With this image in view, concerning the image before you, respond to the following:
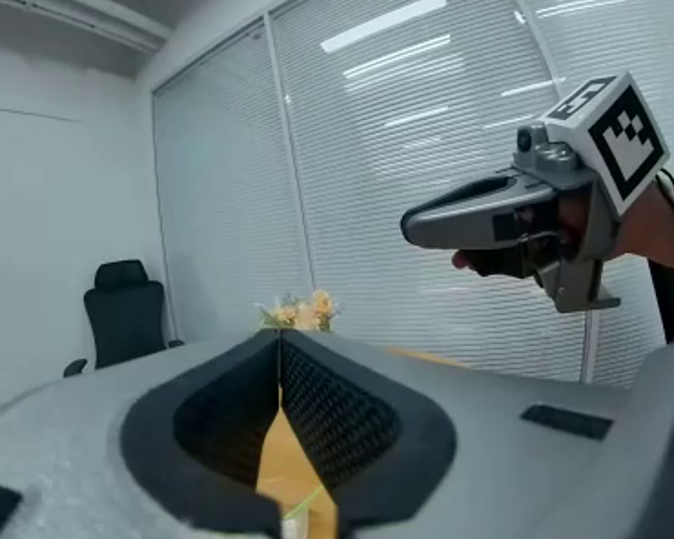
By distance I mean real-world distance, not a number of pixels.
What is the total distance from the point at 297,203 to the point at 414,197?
0.517 metres

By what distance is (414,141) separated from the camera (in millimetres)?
1028

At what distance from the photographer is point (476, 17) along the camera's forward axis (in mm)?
798

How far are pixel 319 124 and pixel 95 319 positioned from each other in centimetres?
179.9

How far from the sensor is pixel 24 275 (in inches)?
40.02

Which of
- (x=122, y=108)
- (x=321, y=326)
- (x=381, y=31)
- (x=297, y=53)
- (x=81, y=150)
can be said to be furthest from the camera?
(x=122, y=108)

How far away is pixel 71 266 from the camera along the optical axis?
128.6 cm

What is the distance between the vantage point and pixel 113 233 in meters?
1.536

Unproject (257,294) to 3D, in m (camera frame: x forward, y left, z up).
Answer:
(1.452, 0.415, -0.141)

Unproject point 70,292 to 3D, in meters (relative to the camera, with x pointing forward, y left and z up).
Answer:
(1.285, 1.651, -0.254)

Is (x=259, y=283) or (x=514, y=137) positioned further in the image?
(x=259, y=283)

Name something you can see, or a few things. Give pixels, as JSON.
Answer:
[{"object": "cup", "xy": [294, 525]}]

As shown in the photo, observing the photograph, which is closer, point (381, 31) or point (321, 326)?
point (321, 326)

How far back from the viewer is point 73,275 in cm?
130.3

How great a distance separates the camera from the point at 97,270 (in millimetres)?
1399

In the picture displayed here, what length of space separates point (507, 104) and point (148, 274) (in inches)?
90.81

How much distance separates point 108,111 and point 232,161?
4.064ft

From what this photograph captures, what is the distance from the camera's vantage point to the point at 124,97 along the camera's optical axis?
1.458 meters
